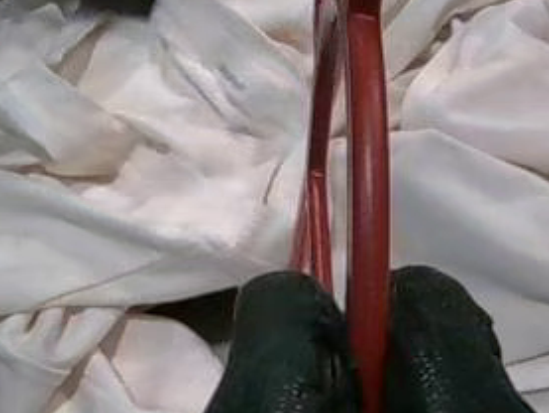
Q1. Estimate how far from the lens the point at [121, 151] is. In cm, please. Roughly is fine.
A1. 29

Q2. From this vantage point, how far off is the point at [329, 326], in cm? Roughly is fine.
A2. 8

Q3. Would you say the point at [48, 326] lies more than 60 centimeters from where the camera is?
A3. no

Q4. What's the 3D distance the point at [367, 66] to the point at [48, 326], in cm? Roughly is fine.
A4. 20

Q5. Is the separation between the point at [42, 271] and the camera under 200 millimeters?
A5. no

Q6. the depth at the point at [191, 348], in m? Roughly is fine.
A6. 0.27

